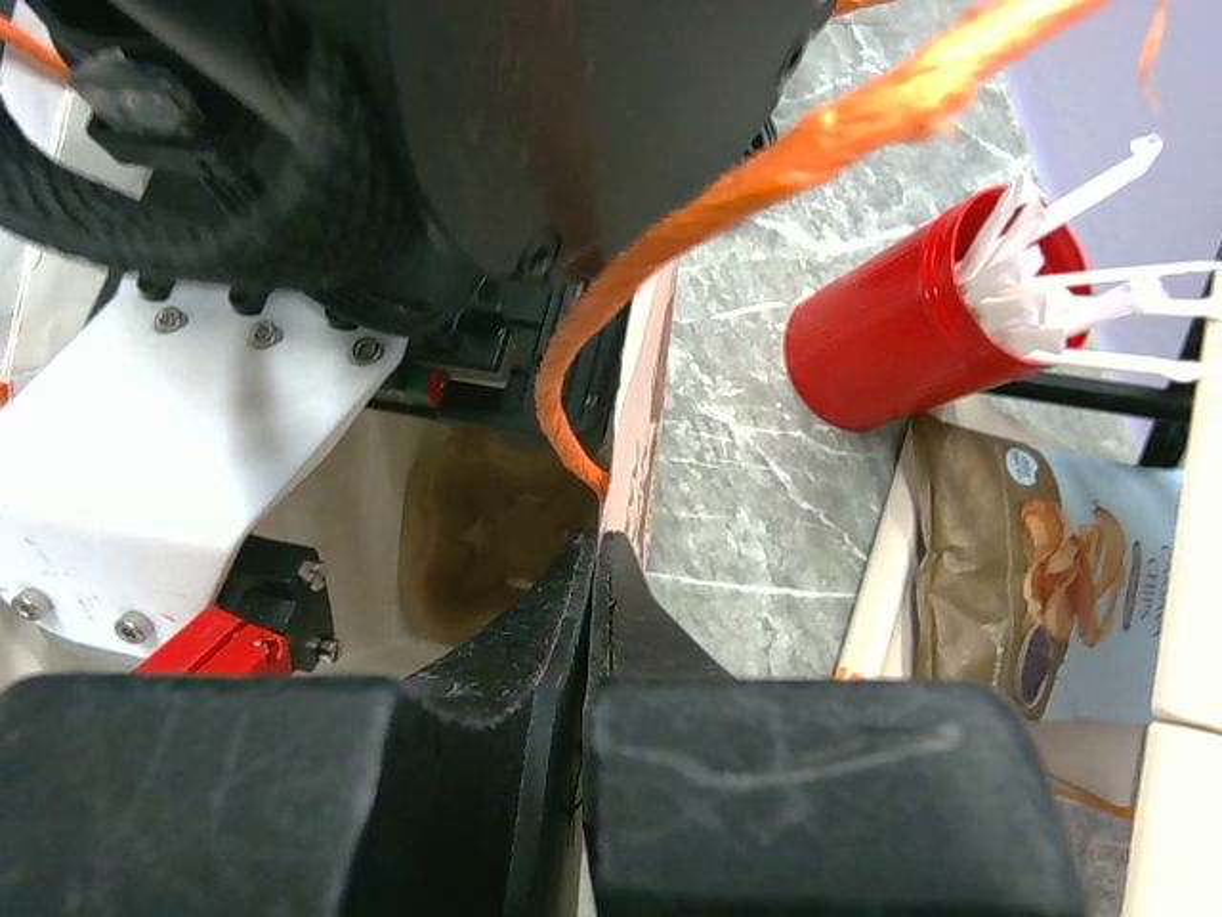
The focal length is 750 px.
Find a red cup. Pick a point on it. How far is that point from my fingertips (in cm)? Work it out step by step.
Where the fingertips would meet: pixel (598, 547), depth ≈ 14.9 cm
Red cup: pixel (884, 344), depth ≈ 43.9 cm
Forward = object depth − fingertip depth = 43.9 − 14.9 = 29.0 cm
Right of the fingertips ≈ 15.7 cm
Down from the fingertips ≈ -8.3 cm
Total distance = √(forward² + right² + down²) = √(29.0² + 15.7² + (-8.3)²) = 34.0 cm
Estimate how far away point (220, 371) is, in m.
0.14
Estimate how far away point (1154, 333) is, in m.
0.62
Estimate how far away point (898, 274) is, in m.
0.42
